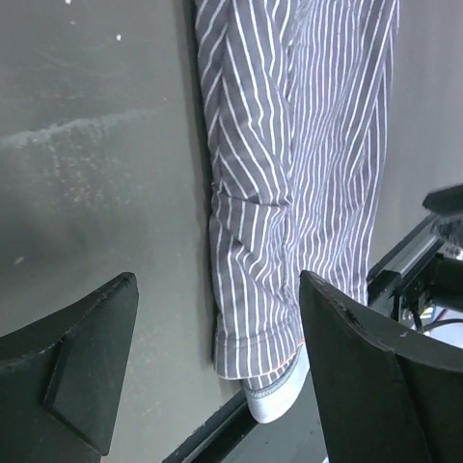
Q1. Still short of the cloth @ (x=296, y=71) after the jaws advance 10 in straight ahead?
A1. Nope

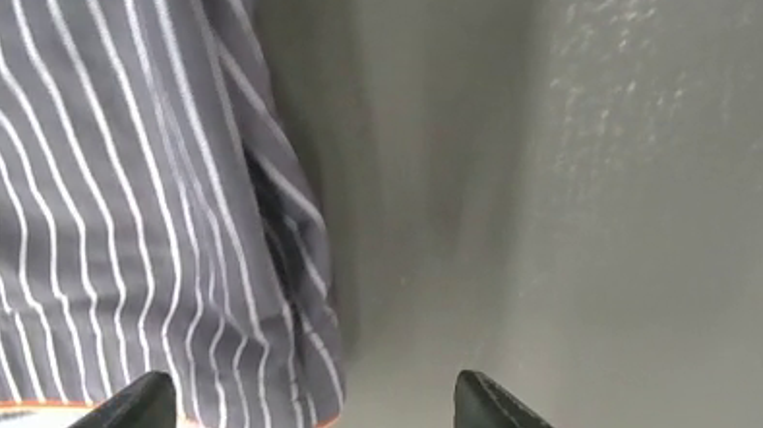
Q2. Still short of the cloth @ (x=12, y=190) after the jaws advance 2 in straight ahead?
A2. Nope

